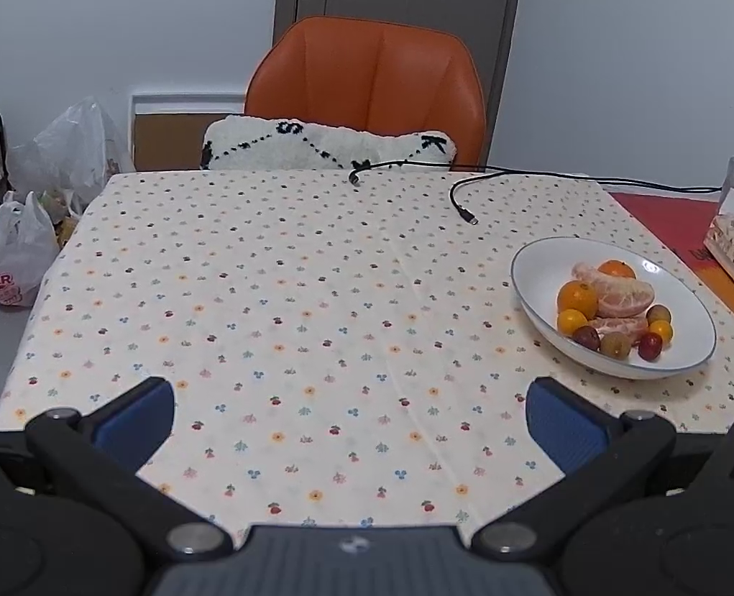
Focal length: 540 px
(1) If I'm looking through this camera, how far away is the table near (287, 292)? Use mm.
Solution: 462 millimetres
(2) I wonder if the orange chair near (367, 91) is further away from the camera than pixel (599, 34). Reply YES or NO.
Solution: NO
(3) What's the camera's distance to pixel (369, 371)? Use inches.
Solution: 15.5 inches
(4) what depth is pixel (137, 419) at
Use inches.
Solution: 4.5 inches
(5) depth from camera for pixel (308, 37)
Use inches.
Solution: 39.2 inches
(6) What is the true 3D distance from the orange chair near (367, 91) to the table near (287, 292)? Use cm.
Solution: 72.2 centimetres
